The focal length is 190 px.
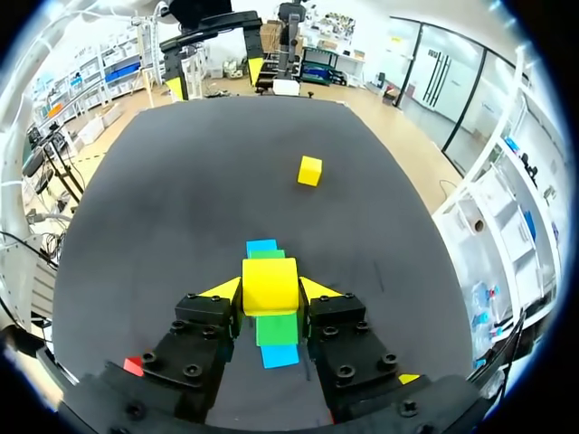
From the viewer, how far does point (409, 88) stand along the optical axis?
3.039 metres

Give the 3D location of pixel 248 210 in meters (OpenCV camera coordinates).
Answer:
(-0.037, 0.000, 0.251)

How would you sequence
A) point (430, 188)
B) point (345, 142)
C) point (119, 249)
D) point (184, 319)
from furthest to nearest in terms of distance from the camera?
1. point (430, 188)
2. point (345, 142)
3. point (119, 249)
4. point (184, 319)

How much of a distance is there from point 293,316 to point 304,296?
0.178 ft

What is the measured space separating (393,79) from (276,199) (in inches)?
202.11

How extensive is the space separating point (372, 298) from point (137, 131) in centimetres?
58.2

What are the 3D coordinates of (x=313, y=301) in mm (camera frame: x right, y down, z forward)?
(16, 40, 76)

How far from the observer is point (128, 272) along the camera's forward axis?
176 millimetres

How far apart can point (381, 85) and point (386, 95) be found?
72.3cm

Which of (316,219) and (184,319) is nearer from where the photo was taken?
(184,319)

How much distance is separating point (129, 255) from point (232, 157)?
22.5cm

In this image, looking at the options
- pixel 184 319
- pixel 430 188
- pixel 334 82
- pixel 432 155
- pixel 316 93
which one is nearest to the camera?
pixel 184 319

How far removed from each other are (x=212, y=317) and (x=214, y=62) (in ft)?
13.948

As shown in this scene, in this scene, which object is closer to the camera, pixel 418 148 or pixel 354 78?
pixel 418 148

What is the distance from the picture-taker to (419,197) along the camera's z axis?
0.310m

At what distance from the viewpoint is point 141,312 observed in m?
0.152

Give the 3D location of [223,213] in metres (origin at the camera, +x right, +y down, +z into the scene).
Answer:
(-0.070, 0.005, 0.244)

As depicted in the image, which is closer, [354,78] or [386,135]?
[386,135]

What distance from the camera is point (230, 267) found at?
20.3 cm

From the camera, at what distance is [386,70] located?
3196mm

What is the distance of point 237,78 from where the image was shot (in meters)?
2.976

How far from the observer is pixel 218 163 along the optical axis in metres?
0.301

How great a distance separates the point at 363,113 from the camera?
2491mm
